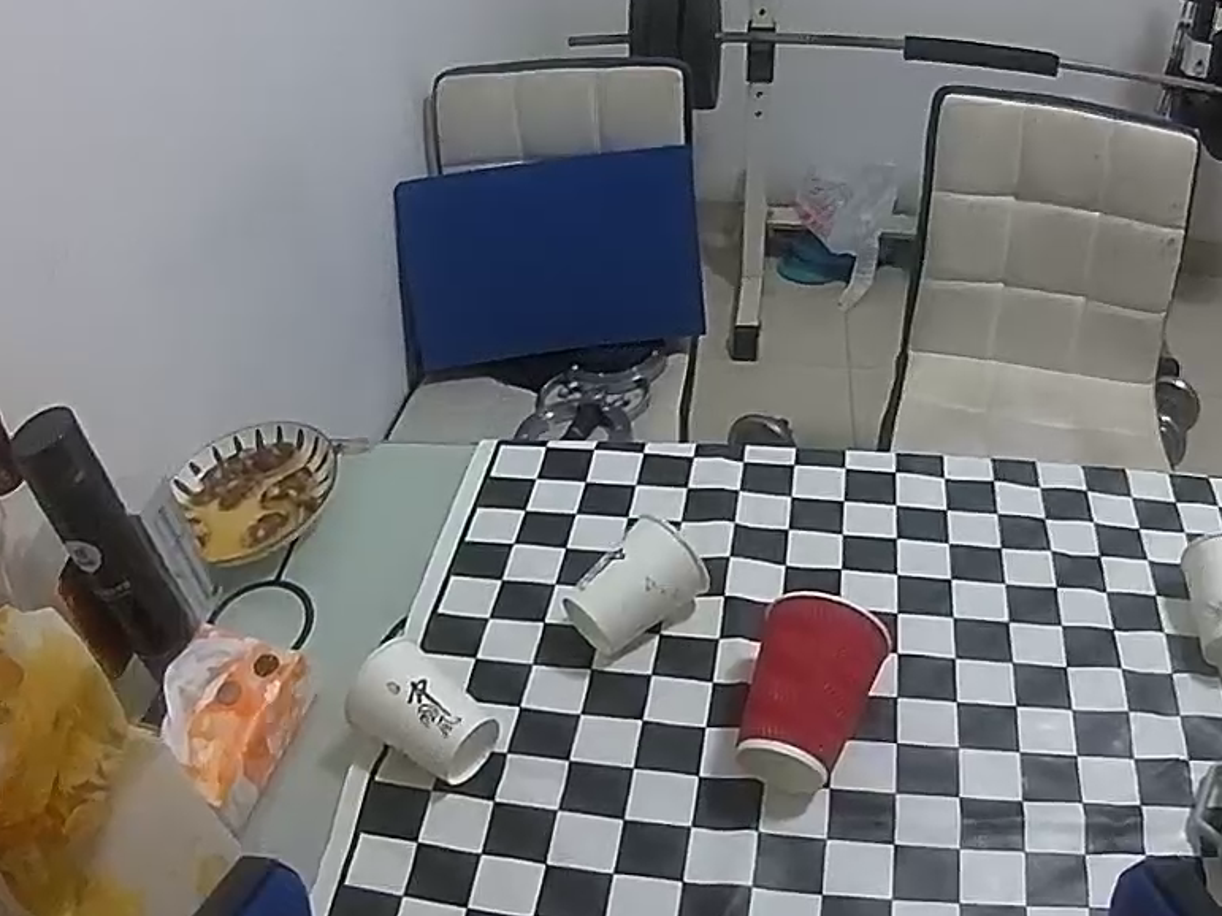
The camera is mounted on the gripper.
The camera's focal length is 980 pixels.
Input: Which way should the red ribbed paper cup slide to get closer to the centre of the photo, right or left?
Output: left
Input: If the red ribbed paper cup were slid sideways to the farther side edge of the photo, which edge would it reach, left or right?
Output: left
